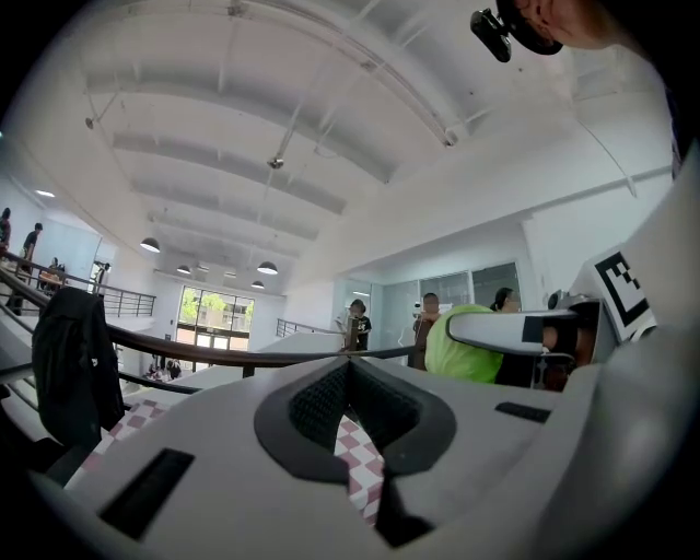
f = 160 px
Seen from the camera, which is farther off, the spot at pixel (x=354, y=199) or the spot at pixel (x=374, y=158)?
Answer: My answer is the spot at pixel (x=354, y=199).
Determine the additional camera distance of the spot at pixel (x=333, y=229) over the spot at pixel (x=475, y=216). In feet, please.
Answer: About 9.1 ft.
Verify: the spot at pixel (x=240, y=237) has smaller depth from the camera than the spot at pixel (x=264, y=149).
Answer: no
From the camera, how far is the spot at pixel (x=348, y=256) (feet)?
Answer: About 10.7 ft.
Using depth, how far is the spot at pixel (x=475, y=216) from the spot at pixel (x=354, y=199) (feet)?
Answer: About 8.7 ft.
